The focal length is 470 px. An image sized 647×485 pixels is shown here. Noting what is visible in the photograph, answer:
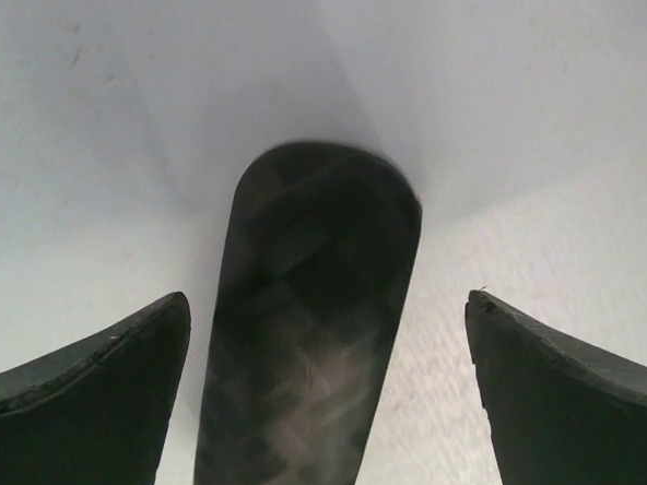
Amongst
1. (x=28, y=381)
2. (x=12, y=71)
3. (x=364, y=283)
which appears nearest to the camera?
(x=28, y=381)

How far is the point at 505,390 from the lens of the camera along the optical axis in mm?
115

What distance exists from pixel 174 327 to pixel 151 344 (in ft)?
0.054

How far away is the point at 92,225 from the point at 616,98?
0.196 meters

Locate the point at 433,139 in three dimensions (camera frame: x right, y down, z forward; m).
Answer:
(0.039, -0.037, 0.166)

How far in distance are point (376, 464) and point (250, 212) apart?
134 millimetres

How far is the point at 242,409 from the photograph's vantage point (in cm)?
15.6

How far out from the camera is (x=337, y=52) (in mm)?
159

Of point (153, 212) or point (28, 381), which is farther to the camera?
point (153, 212)

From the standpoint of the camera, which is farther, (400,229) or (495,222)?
(495,222)

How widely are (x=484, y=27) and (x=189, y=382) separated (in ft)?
0.584

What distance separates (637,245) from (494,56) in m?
0.089

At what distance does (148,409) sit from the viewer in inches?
4.50

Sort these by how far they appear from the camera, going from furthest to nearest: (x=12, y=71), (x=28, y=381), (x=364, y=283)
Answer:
(x=12, y=71) → (x=364, y=283) → (x=28, y=381)

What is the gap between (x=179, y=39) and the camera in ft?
0.529

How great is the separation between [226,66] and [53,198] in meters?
0.084

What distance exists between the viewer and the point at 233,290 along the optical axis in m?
0.151

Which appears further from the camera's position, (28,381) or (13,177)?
(13,177)

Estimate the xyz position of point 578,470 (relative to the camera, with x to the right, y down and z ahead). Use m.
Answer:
(0.045, 0.040, 0.081)

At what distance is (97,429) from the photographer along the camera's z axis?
0.296 feet

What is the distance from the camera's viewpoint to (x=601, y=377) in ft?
0.258

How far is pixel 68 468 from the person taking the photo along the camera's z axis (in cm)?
8.0

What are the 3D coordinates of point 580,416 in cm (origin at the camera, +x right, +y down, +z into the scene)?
(4.5, 3.0, 8.0)
